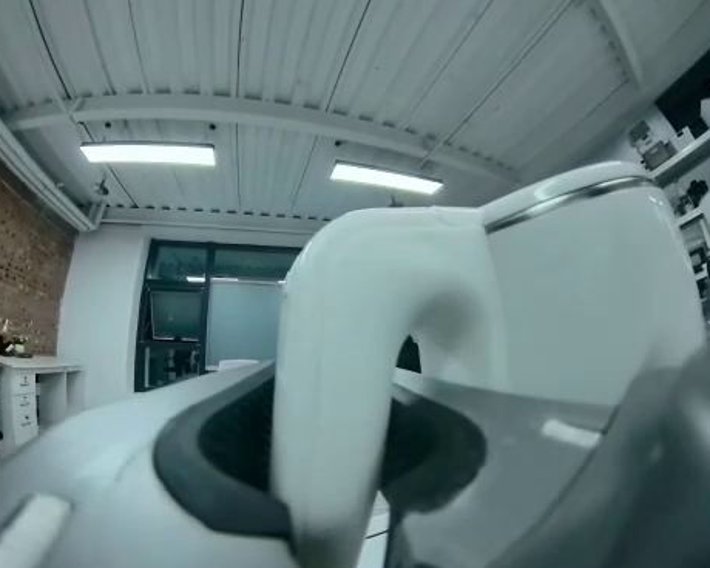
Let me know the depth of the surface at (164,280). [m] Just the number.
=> 2.554
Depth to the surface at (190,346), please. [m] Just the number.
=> 2.598
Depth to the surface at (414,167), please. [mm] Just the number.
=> 2422
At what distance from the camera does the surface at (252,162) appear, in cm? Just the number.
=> 196.7
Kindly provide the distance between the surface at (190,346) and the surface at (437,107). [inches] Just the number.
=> 151.6
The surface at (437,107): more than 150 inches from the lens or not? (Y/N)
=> N
